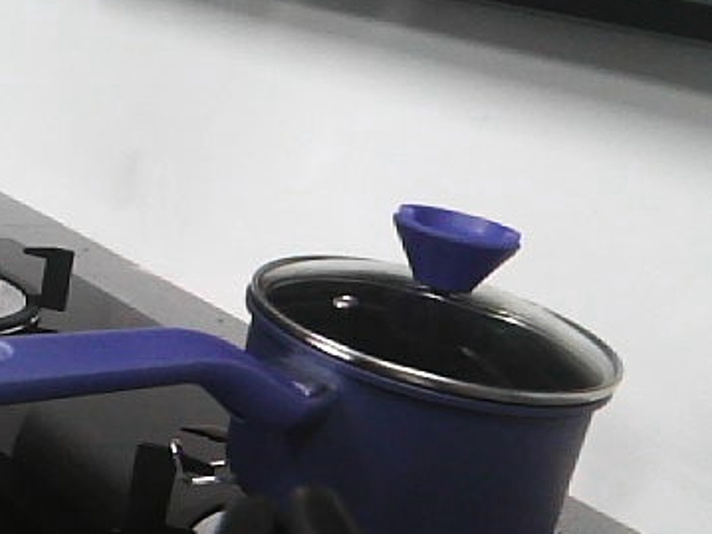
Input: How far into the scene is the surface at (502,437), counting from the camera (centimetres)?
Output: 37.1 cm
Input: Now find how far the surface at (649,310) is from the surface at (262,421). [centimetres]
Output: 38.6 cm
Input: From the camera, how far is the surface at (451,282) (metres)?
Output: 0.432 m
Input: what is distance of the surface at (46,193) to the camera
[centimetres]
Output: 108.4 cm
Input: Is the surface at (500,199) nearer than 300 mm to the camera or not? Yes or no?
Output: no
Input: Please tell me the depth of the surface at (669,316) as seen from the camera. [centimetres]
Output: 64.8 cm
